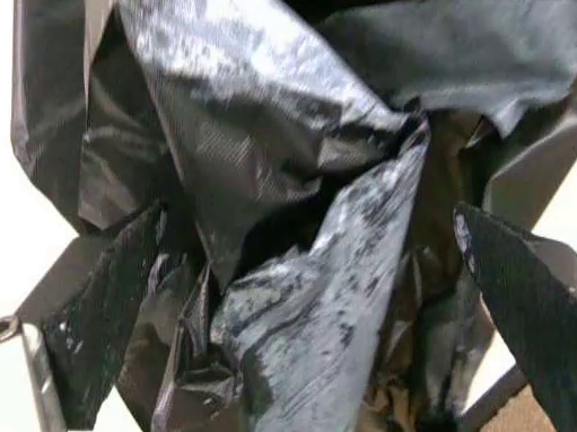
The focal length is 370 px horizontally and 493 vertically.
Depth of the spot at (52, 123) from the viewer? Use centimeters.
17.9 cm

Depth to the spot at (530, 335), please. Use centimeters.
9.4 cm

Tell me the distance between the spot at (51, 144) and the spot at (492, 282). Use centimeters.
20.0 cm

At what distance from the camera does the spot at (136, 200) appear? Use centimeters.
12.5 cm

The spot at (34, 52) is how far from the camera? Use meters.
0.167 m

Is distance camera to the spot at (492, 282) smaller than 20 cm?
yes

